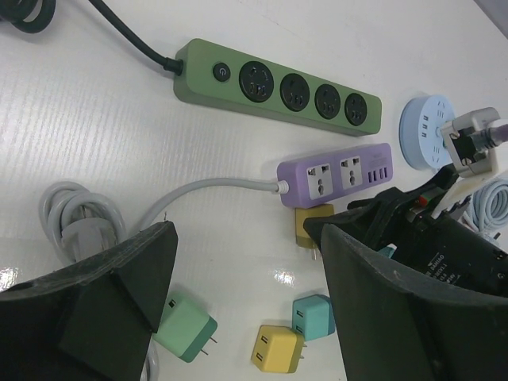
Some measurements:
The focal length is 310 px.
Q1. Going left to right through the image, is the teal plug at (186, 329) the first of the yellow plug at (278, 347) and the teal plug at (186, 329) you would count?
A1. yes

Q2. If the yellow plug at (278, 347) is dragged toward the teal plug at (186, 329), which side of the yellow plug at (278, 347) trails, left or right?
A2. right

